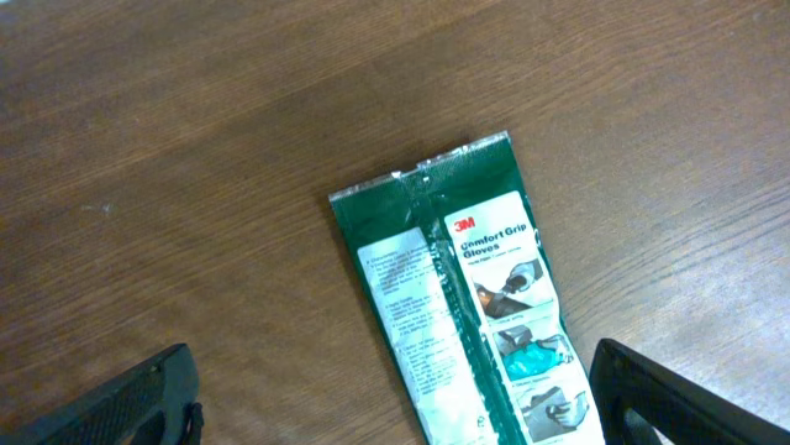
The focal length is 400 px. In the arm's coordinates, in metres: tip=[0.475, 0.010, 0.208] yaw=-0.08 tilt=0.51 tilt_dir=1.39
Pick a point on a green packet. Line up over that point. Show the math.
Green packet: pixel (437, 221)
Spot straight below the gripper: (378, 282)
Gap right in the picture ≈ 0.043 m
Gap up in the picture ≈ 0.047 m
Picture right, in the arm's axes = (cos(yaw), sin(yaw)) = (cos(-0.08), sin(-0.08)) = (0.997, -0.080)
Picture up, in the arm's axes = (-sin(yaw), cos(yaw)) = (0.080, 0.997)
Move = gap right · picture right + gap up · picture up = 0.043 · (0.997, -0.080) + 0.047 · (0.080, 0.997) = (0.047, 0.043) m
New position = tip + move = (0.475, 0.010) + (0.047, 0.043) = (0.522, 0.053) m
Length of the move = √(0.047² + 0.043²) = 0.064 m
Lined up to begin with (within 0.02 m)? 0.064 ≥ 0.02, so no
